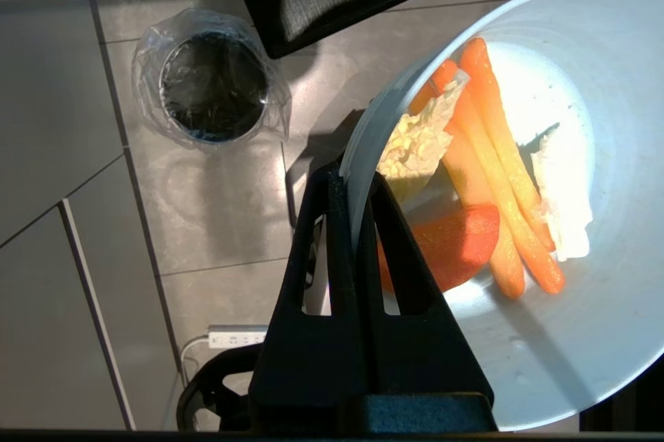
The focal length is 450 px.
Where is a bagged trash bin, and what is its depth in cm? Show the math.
Pixel: (211, 88)
Endpoints: (133, 89), (277, 67)
Size in the image = √((277 - 133)² + (89 - 67)²) = 146 px
Actual size ≈ 25.4 cm
Depth = focal length · actual size / size in the image = 450 · 25.4 / 146 = 78.3 cm
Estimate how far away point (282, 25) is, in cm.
25.3
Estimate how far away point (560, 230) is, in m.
0.14
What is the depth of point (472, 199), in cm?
14.0
